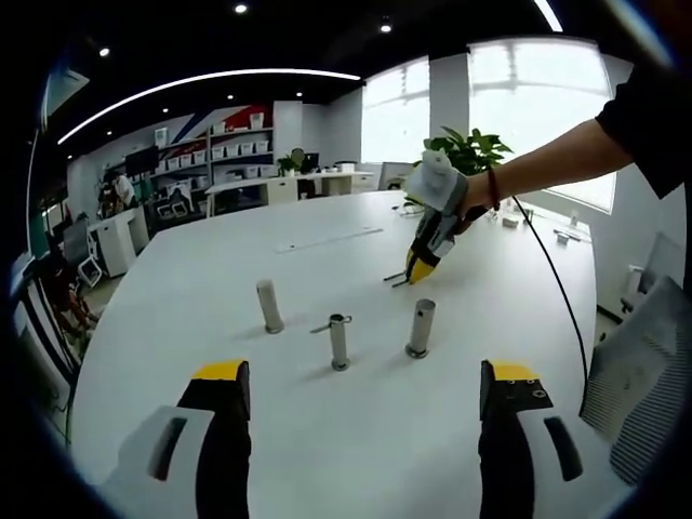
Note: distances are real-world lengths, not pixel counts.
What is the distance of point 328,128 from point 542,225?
19.155 feet

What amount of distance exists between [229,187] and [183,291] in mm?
3061

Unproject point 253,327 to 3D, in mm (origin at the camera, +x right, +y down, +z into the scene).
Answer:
(-137, 83, 266)

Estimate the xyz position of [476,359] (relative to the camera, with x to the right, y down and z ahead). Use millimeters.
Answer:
(131, 108, 216)

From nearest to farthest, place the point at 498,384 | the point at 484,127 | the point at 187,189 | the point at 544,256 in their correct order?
the point at 498,384
the point at 544,256
the point at 484,127
the point at 187,189

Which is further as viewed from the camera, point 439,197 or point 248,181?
point 248,181

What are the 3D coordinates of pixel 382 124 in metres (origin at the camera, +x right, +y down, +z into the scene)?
(0.414, -2.532, 3.632)

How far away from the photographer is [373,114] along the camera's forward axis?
12.323ft

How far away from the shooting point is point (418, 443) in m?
0.137

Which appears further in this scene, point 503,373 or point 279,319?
point 279,319

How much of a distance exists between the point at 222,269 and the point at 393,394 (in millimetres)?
401

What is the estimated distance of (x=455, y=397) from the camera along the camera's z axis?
0.176m

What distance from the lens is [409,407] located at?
0.566 feet

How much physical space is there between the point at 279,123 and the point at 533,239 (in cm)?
569.6

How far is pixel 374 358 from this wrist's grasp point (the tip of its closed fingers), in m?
0.122

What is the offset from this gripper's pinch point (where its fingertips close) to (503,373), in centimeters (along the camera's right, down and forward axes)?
(6.3, -0.7, -3.4)

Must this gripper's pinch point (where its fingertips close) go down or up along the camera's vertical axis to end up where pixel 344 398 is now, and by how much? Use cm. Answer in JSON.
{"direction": "down", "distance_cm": 6.5}

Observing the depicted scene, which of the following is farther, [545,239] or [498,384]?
[545,239]

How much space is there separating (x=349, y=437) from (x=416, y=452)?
0.184 feet

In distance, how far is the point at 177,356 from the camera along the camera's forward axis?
0.198 m

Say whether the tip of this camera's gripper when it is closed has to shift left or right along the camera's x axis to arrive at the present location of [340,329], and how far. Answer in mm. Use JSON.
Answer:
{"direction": "left", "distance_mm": 21}

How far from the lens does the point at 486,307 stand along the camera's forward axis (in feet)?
0.993

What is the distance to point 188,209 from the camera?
3.392 m

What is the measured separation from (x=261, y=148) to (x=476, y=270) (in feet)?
17.759

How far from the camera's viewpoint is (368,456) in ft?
0.424

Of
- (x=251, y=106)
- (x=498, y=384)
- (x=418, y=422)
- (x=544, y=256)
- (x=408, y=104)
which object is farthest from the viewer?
(x=251, y=106)

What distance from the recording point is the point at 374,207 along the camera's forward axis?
0.920 m
